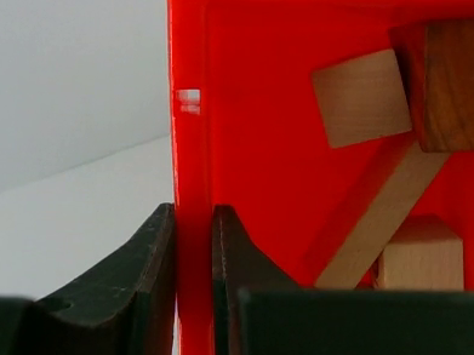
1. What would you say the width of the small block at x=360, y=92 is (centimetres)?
Approximately 2.8 centimetres.
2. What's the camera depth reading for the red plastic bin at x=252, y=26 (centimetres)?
Approximately 16.5 centimetres.
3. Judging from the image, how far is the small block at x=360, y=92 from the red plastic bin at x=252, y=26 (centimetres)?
Approximately 4.4 centimetres.
